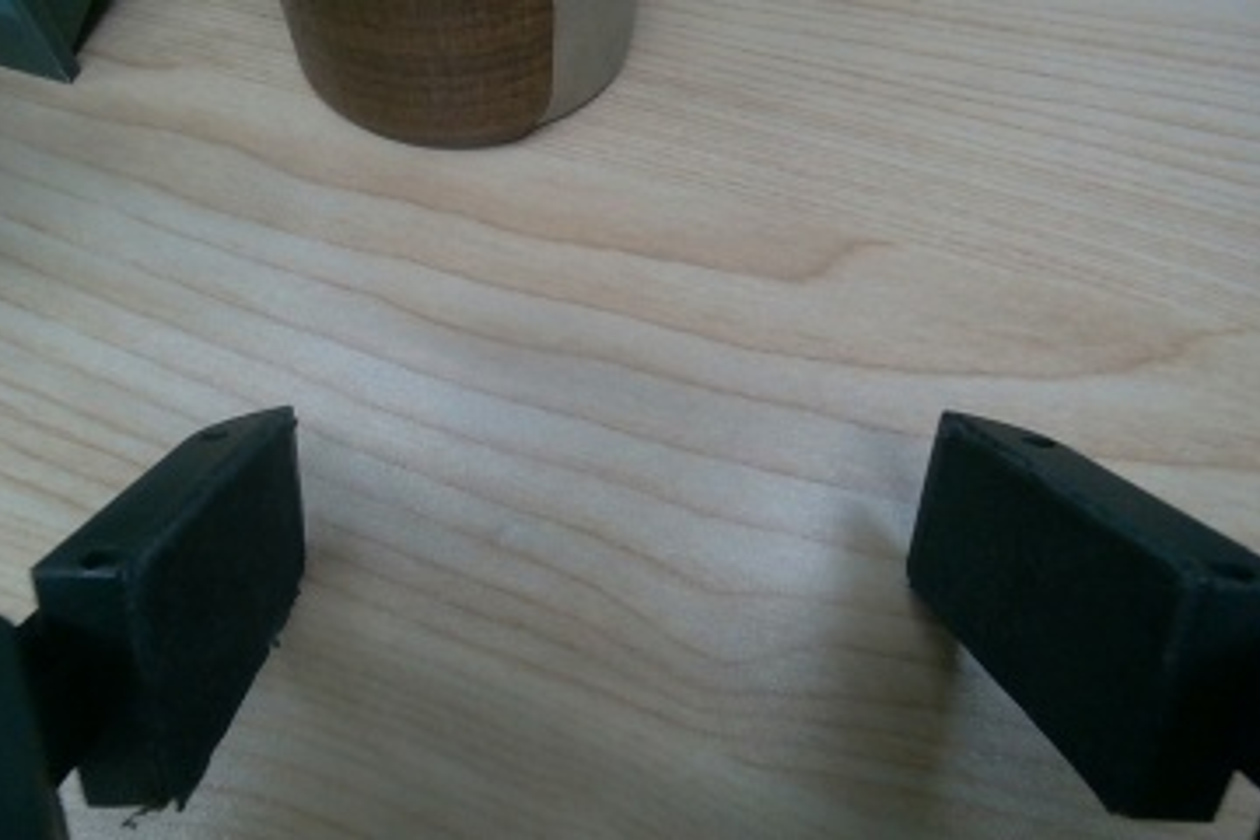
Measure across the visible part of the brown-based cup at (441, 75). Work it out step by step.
True span ~ 5.6 cm
Opposite edges: (306, 75), (617, 75)
Span in the image = 617 - 306 = 311 px
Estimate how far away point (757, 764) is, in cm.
9.0
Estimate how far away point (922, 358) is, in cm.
11.5
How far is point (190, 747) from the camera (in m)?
0.065
